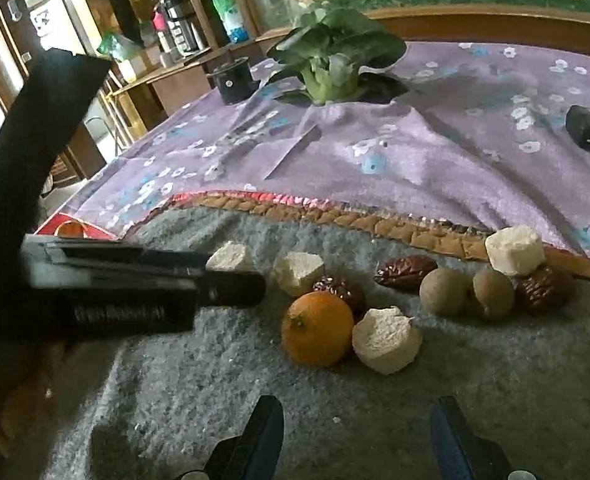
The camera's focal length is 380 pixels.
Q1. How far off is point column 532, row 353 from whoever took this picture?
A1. 0.136 meters

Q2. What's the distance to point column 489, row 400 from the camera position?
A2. 0.129 meters

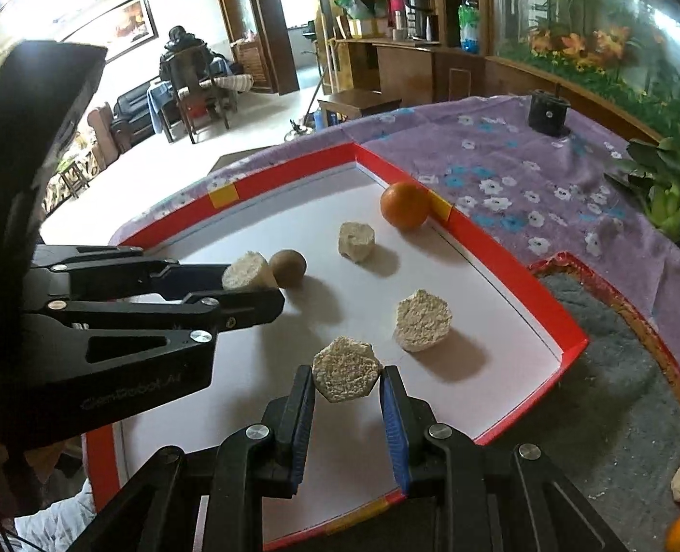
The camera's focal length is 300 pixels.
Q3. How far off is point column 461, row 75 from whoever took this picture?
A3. 1.096 meters

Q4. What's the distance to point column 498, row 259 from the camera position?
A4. 0.163 meters

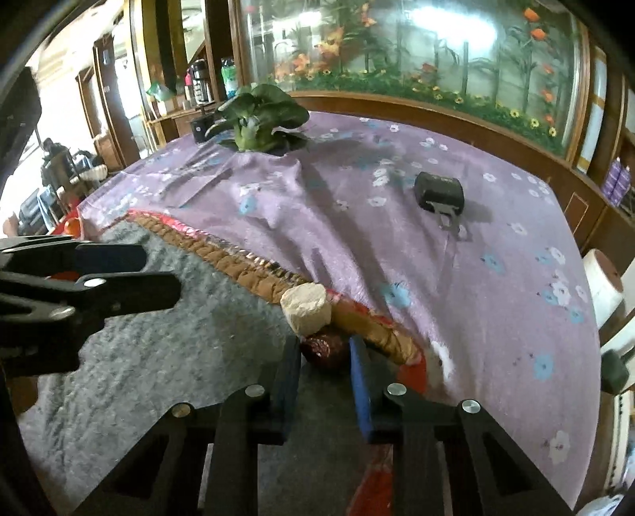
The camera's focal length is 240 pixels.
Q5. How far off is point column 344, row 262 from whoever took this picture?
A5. 0.169 meters

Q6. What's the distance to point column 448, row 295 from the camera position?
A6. 0.155 meters

